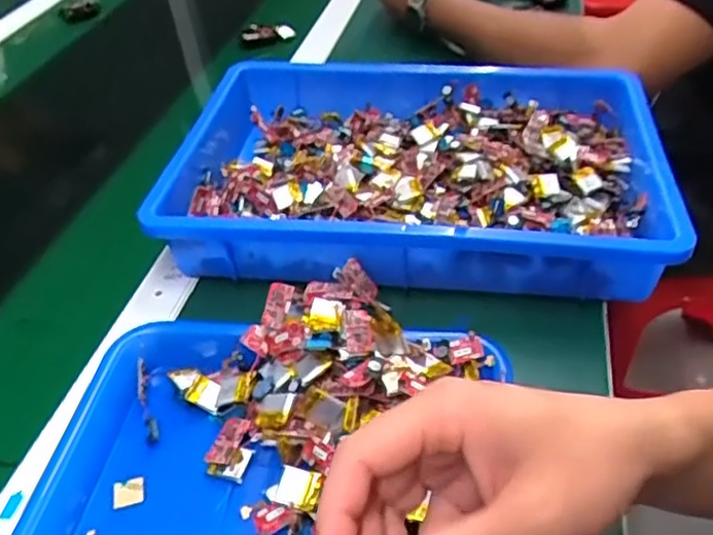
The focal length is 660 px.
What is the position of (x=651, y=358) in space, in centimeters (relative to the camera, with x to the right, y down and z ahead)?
(53.7, 16.6, 116.4)

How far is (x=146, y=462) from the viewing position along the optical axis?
38.1cm

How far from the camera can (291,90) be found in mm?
613

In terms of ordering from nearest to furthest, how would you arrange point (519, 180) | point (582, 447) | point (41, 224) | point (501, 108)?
point (582, 447), point (519, 180), point (501, 108), point (41, 224)

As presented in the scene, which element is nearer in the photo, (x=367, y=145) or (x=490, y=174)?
(x=490, y=174)

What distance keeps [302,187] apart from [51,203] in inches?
40.50

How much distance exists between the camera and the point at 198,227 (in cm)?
44.8

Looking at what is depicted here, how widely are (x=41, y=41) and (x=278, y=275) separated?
713 mm

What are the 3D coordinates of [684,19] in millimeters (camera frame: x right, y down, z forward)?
(277, -210, 539)

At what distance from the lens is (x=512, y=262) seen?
434 mm

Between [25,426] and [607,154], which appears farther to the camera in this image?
[25,426]

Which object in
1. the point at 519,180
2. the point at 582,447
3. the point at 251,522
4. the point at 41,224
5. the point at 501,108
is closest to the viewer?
the point at 582,447

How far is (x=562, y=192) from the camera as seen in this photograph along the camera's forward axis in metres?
0.493

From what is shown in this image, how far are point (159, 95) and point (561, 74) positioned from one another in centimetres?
104.7

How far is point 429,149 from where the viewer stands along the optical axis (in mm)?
563

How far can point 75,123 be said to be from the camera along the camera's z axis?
1346 millimetres

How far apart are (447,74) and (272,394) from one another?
33.9 cm

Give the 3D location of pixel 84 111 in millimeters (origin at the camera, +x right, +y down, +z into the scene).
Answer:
(-543, -312, 1347)

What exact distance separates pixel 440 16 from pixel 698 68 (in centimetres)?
29.5

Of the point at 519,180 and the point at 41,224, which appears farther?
the point at 41,224

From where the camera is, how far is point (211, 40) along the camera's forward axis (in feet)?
4.434

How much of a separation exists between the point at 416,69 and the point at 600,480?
43.4 cm

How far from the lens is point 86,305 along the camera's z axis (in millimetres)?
1473
